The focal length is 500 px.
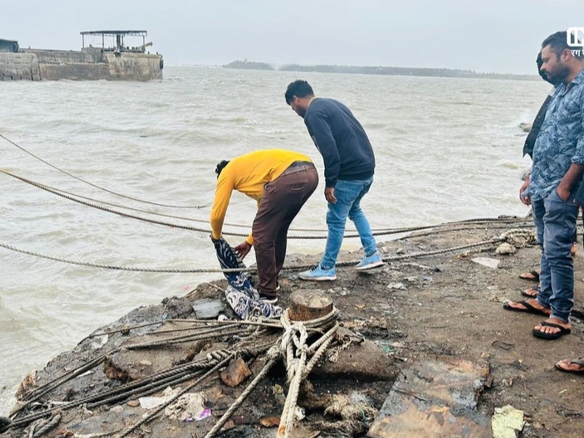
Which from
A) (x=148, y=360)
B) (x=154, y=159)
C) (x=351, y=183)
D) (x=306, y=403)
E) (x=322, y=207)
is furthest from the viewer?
(x=154, y=159)

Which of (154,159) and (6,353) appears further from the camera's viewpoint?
(154,159)

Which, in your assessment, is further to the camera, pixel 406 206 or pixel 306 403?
pixel 406 206

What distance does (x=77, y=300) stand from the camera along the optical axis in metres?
5.84

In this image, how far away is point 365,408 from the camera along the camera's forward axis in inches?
103

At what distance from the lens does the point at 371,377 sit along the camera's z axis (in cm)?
288

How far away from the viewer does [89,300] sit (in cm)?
588

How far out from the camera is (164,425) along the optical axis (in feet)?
8.47

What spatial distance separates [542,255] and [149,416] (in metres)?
2.88

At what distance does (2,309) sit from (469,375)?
16.7ft

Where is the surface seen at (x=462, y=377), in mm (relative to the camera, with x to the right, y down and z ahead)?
(934, 873, 2833)

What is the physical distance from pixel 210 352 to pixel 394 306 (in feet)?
5.44

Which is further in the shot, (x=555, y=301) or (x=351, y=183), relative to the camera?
(x=351, y=183)

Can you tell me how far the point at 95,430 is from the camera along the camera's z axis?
8.53 ft

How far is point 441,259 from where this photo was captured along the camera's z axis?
5.47m

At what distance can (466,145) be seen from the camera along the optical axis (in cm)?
2004

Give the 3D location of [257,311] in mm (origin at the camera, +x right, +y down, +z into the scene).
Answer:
(-262, 684, 3712)

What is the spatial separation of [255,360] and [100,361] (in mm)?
1236

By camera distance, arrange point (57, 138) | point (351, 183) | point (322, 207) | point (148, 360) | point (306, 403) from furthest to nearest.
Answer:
point (57, 138), point (322, 207), point (351, 183), point (148, 360), point (306, 403)

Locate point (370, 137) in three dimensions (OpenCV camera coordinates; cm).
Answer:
(313, -329, 2045)

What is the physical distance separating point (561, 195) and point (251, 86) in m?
64.2

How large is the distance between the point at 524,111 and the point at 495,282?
39.8 m

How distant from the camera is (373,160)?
14.1 ft
